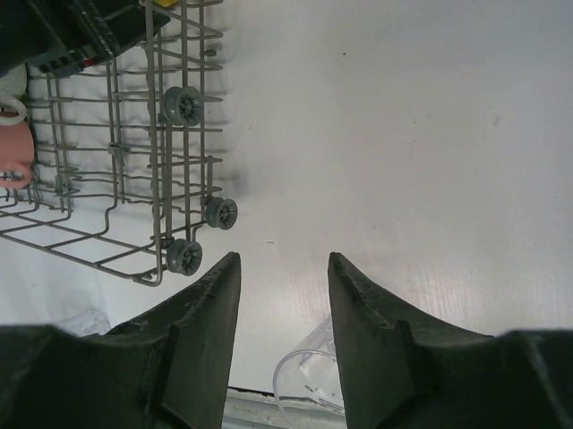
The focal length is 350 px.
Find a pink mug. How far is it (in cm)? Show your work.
Location: (16, 140)
Edges: (17, 124), (17, 188)
Apparent size = 188 - 124 = 64 px
Physical size ≈ 8.7 cm
Depth = focal length · physical size / apparent size = 350 · 8.7 / 64 = 47.6 cm
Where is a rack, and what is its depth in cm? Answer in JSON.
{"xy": [114, 161], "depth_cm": 42.7}
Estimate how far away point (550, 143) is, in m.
0.238
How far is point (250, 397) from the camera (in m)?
0.415
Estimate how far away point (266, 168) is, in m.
0.340
